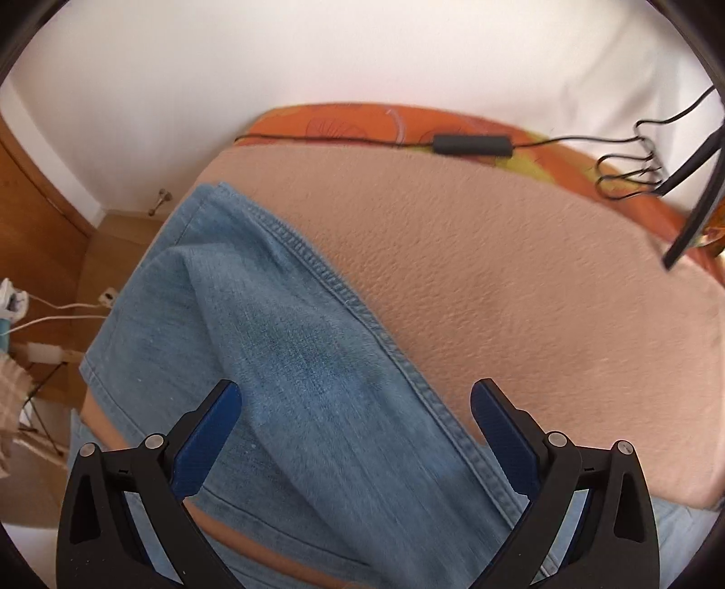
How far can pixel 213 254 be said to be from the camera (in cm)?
16.8

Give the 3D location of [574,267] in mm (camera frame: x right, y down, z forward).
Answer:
(143, -22, 142)

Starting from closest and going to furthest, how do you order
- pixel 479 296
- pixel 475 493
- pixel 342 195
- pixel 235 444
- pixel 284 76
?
pixel 475 493 → pixel 235 444 → pixel 479 296 → pixel 342 195 → pixel 284 76

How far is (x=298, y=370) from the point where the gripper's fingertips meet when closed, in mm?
28

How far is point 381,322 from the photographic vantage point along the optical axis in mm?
147

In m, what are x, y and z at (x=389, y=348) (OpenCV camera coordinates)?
(0.016, 0.023, 0.135)

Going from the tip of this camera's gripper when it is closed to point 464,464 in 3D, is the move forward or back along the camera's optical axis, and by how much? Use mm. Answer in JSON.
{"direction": "back", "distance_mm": 25}

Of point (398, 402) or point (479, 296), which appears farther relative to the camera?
point (479, 296)

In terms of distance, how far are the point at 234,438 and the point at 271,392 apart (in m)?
0.04

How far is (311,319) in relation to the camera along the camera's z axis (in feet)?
0.46

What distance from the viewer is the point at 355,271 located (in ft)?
0.53

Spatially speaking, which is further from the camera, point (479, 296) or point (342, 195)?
point (342, 195)

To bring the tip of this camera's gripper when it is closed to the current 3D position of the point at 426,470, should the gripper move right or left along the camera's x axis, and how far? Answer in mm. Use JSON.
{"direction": "right", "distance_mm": 32}

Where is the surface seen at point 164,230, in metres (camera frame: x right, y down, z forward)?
(-0.176, -0.065, 0.206)

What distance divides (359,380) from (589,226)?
20.2 centimetres

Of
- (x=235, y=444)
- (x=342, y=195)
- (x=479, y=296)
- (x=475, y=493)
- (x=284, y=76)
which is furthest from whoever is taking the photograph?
(x=284, y=76)

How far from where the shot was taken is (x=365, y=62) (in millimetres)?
211

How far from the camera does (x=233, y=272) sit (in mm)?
159

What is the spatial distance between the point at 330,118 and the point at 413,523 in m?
0.34

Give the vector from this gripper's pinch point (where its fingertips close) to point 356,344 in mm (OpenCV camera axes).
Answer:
(0, -14, 4)

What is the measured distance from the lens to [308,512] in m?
0.10

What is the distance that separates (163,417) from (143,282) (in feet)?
0.37

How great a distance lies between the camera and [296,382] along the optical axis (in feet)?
0.42

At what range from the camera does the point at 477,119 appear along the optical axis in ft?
0.73

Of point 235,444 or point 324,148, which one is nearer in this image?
point 235,444

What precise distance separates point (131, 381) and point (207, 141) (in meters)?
0.42

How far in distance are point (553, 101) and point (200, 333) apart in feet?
1.19
